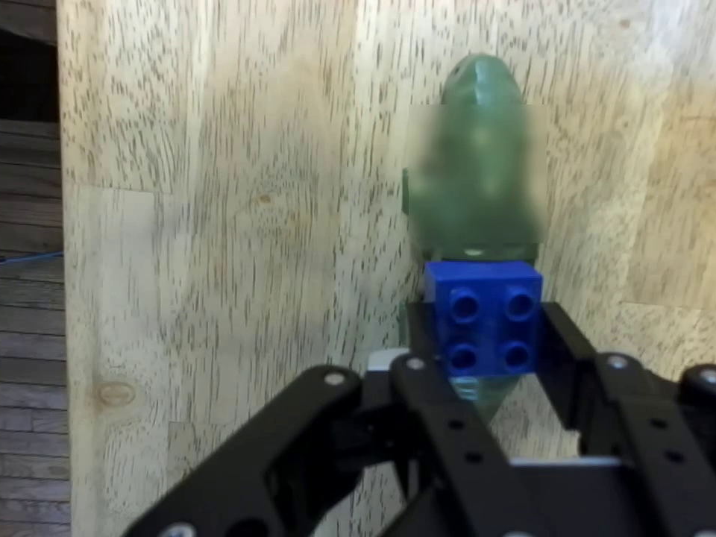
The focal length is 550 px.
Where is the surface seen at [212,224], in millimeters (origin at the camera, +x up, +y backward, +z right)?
(17, -224, -58)

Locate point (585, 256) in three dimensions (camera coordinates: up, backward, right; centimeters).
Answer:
(0.5, -23.4, 9.9)

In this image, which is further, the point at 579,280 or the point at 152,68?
the point at 579,280

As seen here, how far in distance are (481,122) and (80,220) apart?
158 millimetres

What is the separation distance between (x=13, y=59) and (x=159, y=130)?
59.3cm

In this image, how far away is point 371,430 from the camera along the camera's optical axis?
0.119m

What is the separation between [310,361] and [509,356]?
0.341 ft

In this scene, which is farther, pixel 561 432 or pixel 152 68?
pixel 561 432

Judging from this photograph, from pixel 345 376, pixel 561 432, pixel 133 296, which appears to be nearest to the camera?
pixel 345 376

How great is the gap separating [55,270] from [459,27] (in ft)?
3.738

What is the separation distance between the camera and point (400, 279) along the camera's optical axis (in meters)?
0.232

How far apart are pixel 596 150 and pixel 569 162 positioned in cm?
1.2

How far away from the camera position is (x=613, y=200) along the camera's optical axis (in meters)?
0.228

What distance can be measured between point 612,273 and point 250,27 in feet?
0.592

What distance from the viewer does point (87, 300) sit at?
9.05 inches

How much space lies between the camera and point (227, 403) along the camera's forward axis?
0.242m

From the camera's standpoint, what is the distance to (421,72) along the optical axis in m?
0.213

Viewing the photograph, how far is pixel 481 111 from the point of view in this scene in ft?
0.573

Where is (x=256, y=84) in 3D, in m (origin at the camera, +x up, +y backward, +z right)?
(0.070, -0.211, -0.038)

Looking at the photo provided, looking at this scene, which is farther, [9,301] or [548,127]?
[9,301]

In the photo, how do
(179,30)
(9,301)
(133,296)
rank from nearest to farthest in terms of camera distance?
(179,30) → (133,296) → (9,301)

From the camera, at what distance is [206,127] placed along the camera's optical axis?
215 mm

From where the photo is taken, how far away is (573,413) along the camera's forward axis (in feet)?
0.441
